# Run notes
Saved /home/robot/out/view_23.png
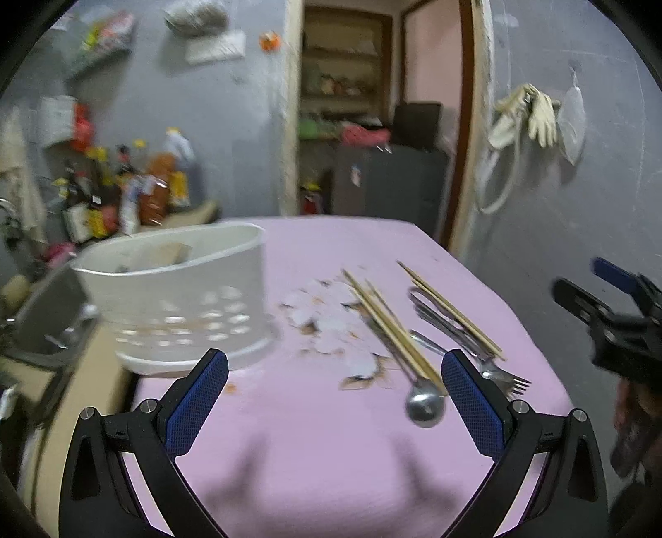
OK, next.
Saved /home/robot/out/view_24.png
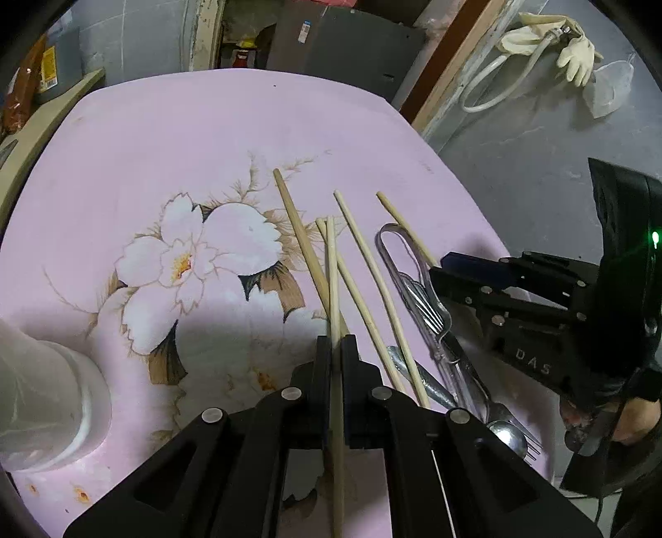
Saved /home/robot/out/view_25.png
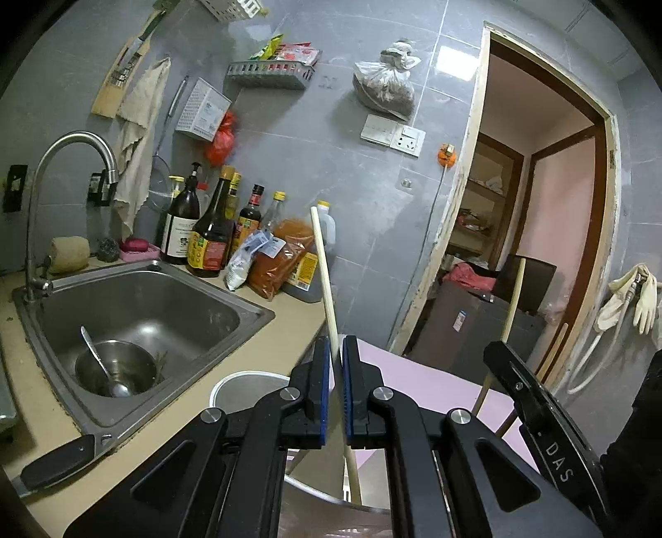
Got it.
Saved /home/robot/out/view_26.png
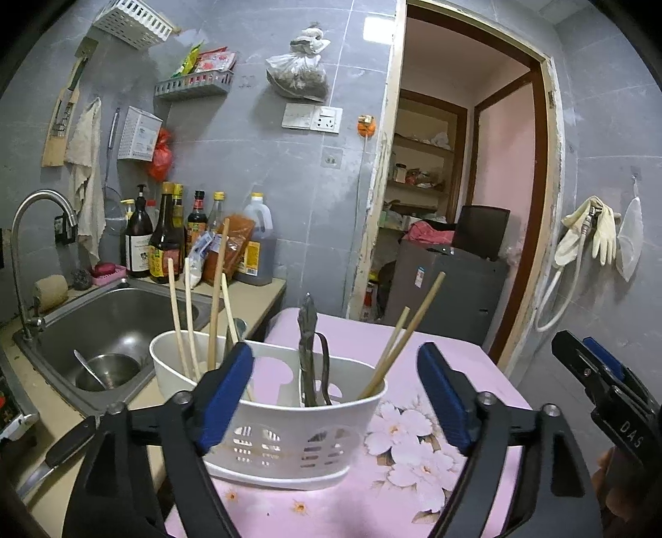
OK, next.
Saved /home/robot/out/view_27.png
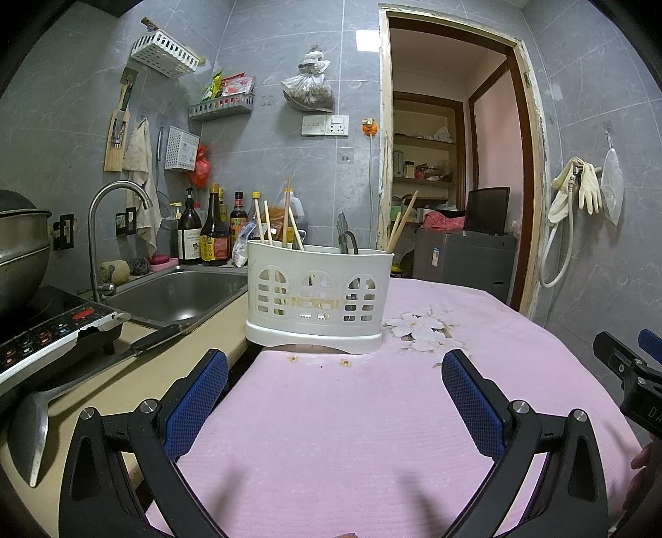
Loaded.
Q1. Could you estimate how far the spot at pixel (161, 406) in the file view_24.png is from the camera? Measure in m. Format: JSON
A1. {"estimate_m": 0.086}

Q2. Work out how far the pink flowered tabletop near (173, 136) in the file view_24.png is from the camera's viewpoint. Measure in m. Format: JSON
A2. {"estimate_m": 0.155}

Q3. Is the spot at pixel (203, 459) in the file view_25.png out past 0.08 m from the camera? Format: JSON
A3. {"estimate": false}

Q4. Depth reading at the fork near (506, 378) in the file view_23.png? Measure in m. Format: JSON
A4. {"estimate_m": 0.209}

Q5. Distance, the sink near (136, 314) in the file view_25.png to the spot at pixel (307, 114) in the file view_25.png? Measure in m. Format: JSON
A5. {"estimate_m": 0.711}

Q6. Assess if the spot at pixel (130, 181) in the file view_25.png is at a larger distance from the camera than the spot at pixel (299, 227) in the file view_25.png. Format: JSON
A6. {"estimate": false}

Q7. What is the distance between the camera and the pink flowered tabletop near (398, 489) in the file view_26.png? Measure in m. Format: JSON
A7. {"estimate_m": 0.188}

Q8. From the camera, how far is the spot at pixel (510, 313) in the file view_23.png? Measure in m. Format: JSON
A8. {"estimate_m": 0.312}

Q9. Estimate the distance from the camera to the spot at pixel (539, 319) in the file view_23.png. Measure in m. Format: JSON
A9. {"estimate_m": 0.678}

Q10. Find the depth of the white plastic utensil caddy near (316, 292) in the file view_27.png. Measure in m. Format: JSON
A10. {"estimate_m": 0.296}

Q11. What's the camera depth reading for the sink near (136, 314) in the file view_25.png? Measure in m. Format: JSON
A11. {"estimate_m": 0.451}

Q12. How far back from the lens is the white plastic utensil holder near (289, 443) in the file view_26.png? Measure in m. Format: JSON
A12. {"estimate_m": 0.156}

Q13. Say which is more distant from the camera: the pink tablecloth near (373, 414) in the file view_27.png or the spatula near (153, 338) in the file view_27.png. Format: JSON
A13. {"estimate": "spatula"}

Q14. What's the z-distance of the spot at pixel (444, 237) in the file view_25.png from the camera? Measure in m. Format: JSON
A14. {"estimate_m": 0.662}

